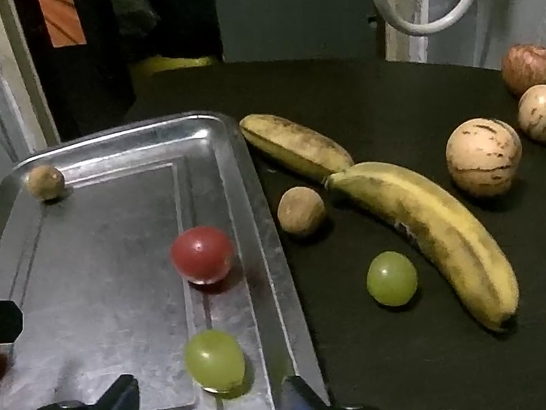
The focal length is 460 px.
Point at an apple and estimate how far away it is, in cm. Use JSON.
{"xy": [531, 69], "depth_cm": 32.0}
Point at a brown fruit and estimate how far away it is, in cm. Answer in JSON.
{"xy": [45, 181], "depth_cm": 32.3}
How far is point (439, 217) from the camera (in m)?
0.213
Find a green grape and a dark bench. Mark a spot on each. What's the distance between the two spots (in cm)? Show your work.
Green grape: at (215, 360), depth: about 19.3 cm
Dark bench: at (509, 375), depth: about 17.8 cm
Offset in the image plane: about 14.0 cm
Depth offset = 19.3 - 17.8 = 1.5 cm
Distance = sqrt(offset in the image plane^2 + depth offset^2) = sqrt(14.0^2 + 1.5^2) = 14.1 cm
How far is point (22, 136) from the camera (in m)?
0.886
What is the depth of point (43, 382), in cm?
22.2
